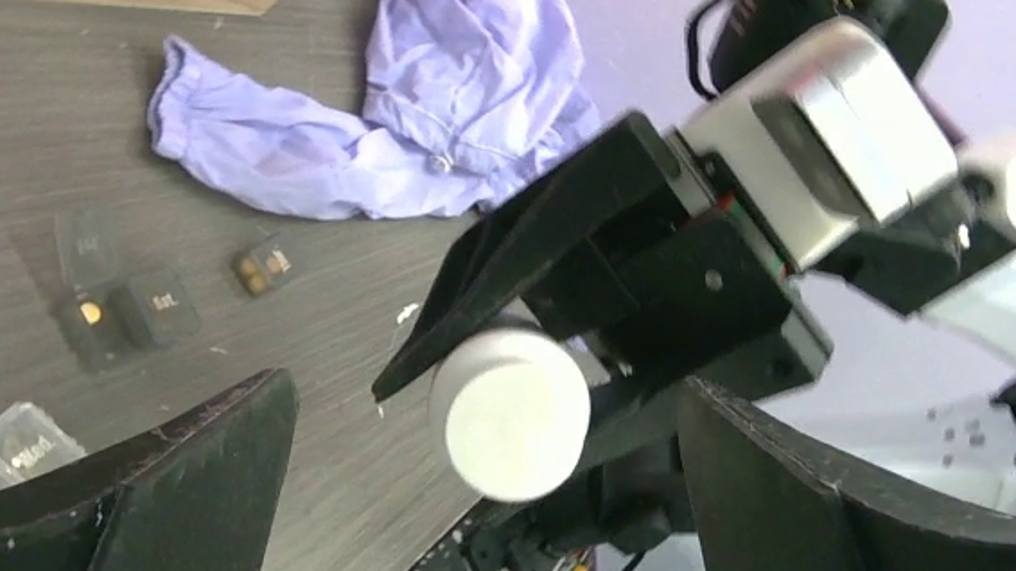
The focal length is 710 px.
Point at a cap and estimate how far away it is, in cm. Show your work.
Location: (507, 392)
Endpoints: (453, 352), (572, 472)
Apparent size = sqrt((572 - 453)^2 + (472 - 352)^2) = 169 px
True size ≈ 4.9 cm
Depth = focal length * true size / apparent size = 710 * 4.9 / 169 = 20.6 cm
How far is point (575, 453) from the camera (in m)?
0.195
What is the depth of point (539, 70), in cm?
65.8
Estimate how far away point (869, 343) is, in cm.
70.6
